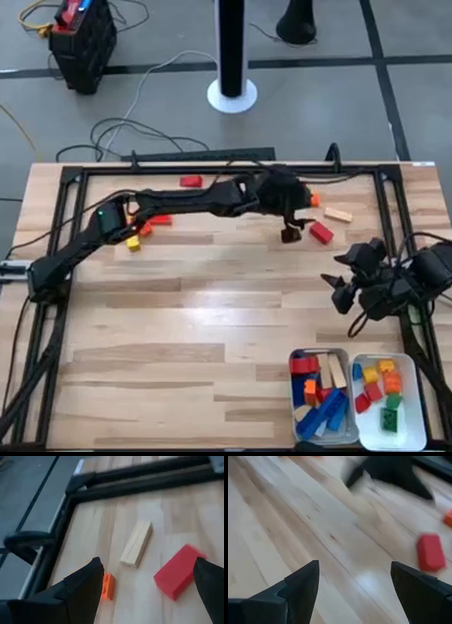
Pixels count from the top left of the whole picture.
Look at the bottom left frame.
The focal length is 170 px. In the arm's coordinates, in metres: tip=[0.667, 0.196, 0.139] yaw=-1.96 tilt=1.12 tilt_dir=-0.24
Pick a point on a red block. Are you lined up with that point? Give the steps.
Red block: at (178, 570)
Where the gripper would land if lowered straight down: (171, 620)
Gap right in the picture ≈ 0.019 m
Gap up in the picture ≈ 0.043 m
Picture right, in the arm's axes = (cos(yaw), sin(yaw)) = (cos(-1.96), sin(-1.96)) = (-0.379, -0.925)
Picture up, in the arm's axes = (-sin(yaw), cos(yaw)) = (0.925, -0.379)
Move = gap right × picture right + gap up × picture up = 0.019 × (-0.379, -0.925) + 0.043 × (0.925, -0.379) = (0.033, -0.034) m
New position = tip + move = (0.667, 0.196) + (0.033, -0.034) = (0.700, 0.162) m
Length of the move = √(0.033² + (-0.034)²) = 0.047 m
Lined up (within 0.02 m)? 0.047 ≥ 0.02, so no
